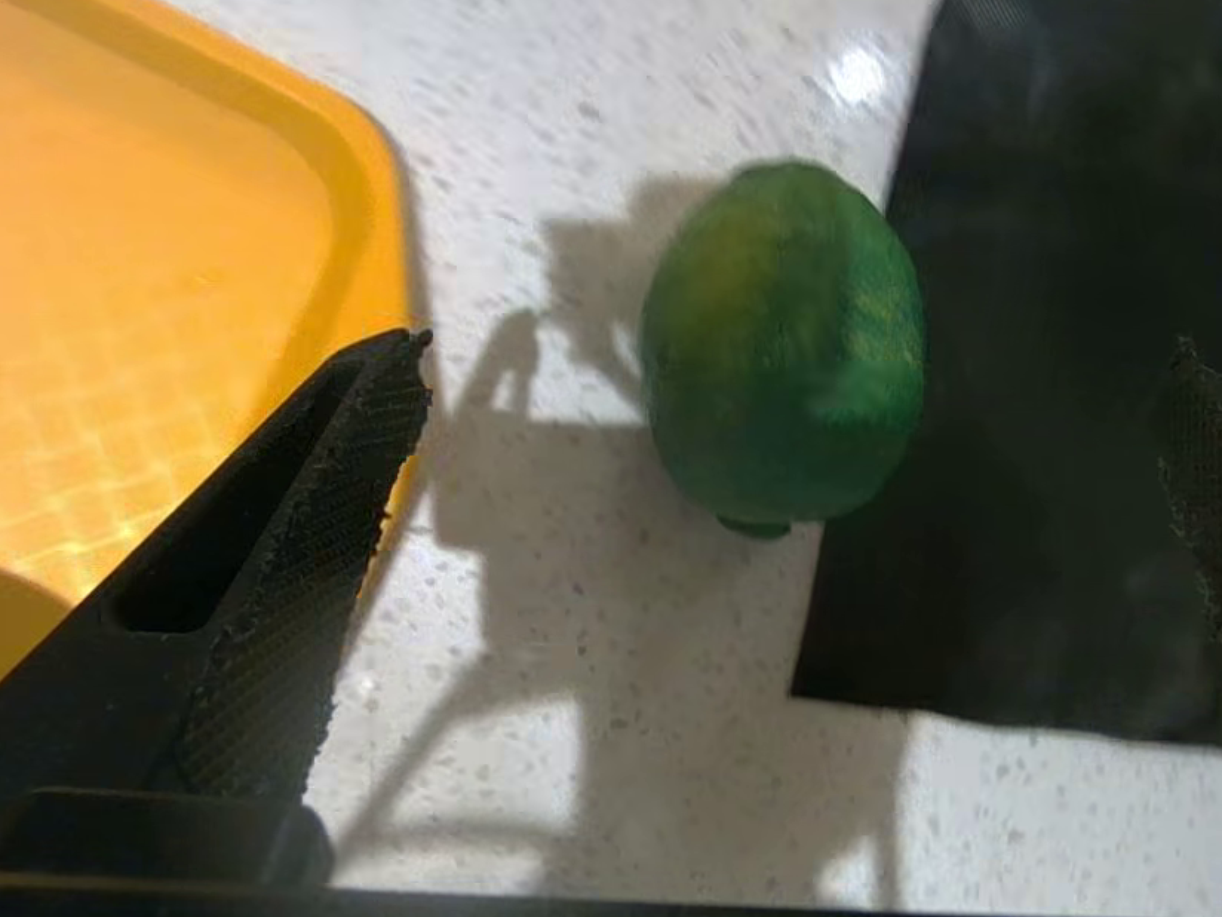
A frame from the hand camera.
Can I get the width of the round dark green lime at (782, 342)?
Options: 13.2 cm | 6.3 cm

6.3 cm

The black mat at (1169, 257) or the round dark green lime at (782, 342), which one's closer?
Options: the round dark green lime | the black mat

the round dark green lime

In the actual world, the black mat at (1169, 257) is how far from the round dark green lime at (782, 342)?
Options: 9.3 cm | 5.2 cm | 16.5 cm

16.5 cm

